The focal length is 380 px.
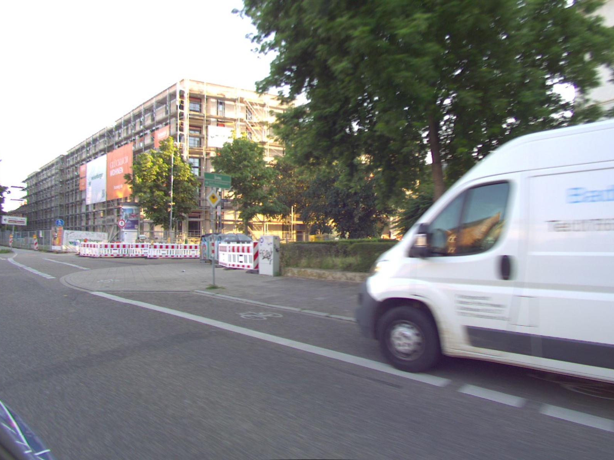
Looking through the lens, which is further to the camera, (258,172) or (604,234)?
(258,172)

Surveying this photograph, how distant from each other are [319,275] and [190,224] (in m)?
34.8

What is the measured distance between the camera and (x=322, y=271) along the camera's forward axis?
12.7 metres

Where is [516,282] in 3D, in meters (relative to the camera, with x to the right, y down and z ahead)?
(1.86, 0.45, 3.36)

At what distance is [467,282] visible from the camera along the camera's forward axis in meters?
3.65

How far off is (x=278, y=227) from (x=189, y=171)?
1184 centimetres

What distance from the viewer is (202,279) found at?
511 inches

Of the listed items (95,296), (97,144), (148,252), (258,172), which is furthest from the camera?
(97,144)

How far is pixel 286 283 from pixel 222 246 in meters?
6.18

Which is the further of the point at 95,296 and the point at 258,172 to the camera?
the point at 258,172

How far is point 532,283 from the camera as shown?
3.26 m

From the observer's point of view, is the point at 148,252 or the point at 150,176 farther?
the point at 150,176

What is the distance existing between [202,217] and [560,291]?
129 ft

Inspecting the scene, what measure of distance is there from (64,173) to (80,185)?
9.88 m

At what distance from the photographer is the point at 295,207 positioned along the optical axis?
3661 centimetres

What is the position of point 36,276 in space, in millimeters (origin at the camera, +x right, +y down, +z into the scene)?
(-9992, 1661, 14369)

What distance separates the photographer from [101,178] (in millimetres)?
51938

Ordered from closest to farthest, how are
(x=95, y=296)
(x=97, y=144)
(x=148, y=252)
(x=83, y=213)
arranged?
(x=95, y=296) < (x=148, y=252) < (x=97, y=144) < (x=83, y=213)

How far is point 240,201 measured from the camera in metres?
23.5

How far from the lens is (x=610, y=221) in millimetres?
2952

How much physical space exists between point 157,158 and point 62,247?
11.1 m

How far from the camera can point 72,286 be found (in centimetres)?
1115

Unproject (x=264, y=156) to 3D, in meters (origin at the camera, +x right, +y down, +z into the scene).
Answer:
(-2.89, -4.82, 25.92)
